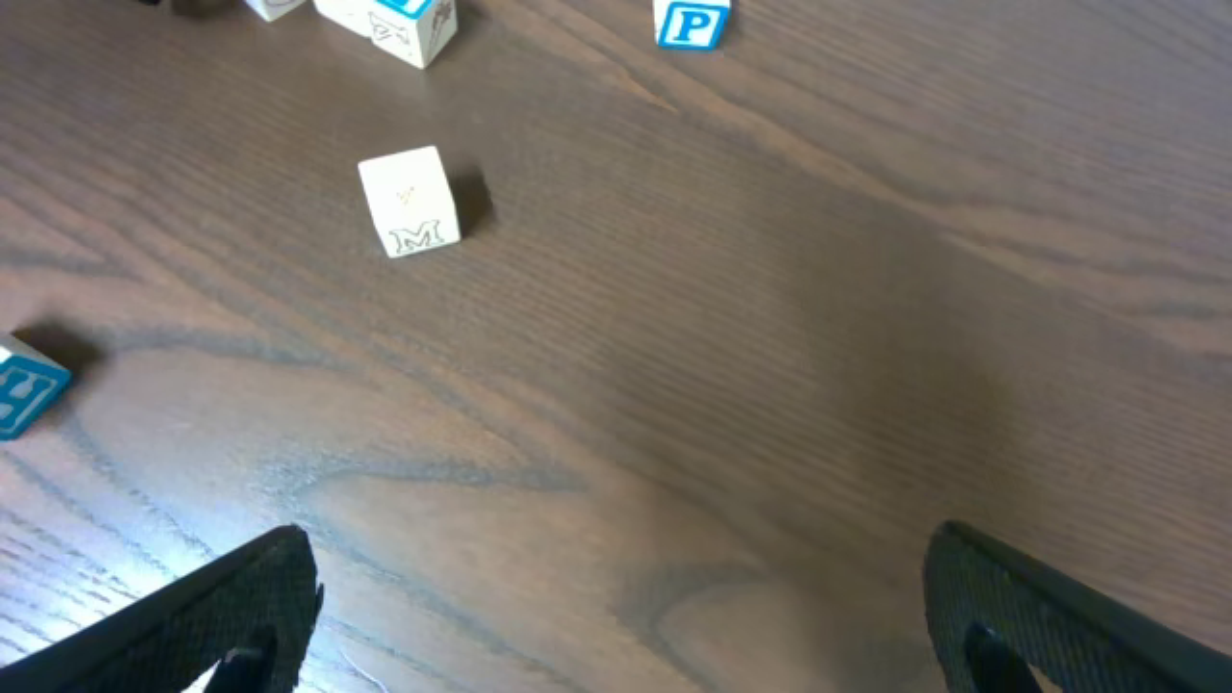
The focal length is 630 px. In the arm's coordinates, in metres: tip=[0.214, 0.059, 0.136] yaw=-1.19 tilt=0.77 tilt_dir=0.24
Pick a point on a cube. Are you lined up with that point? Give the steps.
Cube: at (420, 35)
Spot straight below the gripper: (556, 566)
Gap right in the image ≈ -0.069 m
Gap up in the image ≈ 0.215 m
Image right, in the arm's axes = (cos(yaw), sin(yaw)) = (cos(-1.19), sin(-1.19)) = (0.372, -0.928)
Image up, in the arm's axes = (-sin(yaw), cos(yaw)) = (0.928, 0.372)
Move = gap right × image right + gap up × image up = -0.069 × (0.372, -0.928) + 0.215 × (0.928, 0.372) = (0.174, 0.144) m
Target = tip + move = (0.214, 0.059) + (0.174, 0.144) = (0.388, 0.203) m
Length of the move = √(0.174² + 0.144²) = 0.226 m
Lined up (within 0.02 m)? 0.226 ≥ 0.02, so no
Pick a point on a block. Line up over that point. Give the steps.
Block: at (405, 179)
Spot straight below the gripper: (556, 566)
Gap right in the image ≈ -0.066 m
Gap up in the image ≈ 0.139 m
Image right, in the arm's axes = (cos(yaw), sin(yaw)) = (cos(-1.19), sin(-1.19)) = (0.372, -0.928)
Image up, in the arm's axes = (-sin(yaw), cos(yaw)) = (0.928, 0.372)
Move = gap right × image right + gap up × image up = -0.066 × (0.372, -0.928) + 0.139 × (0.928, 0.372) = (0.104, 0.113) m
Target = tip + move = (0.214, 0.059) + (0.104, 0.113) = (0.318, 0.172) m
Length of the move = √(0.104² + 0.113²) = 0.154 m
Lined up before moving (within 0.02 m)? 0.154 ≥ 0.02, so no
